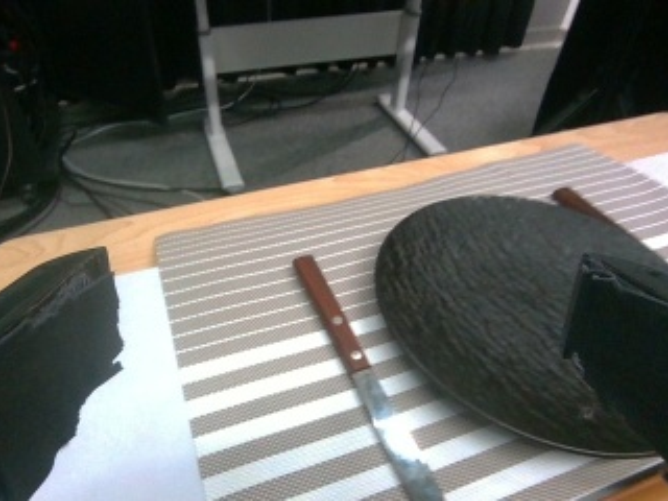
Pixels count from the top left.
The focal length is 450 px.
How do the knife at (345, 335) and the surface at (274, 63) compare, which is closer to the camera?
It looks like the knife at (345, 335) is nearer.

How far from the knife at (345, 335) is the surface at (587, 176)?
About 315 millimeters, straight-line.

Which object has the greater depth, the surface at (560, 305) or the surface at (117, 414)?
the surface at (560, 305)

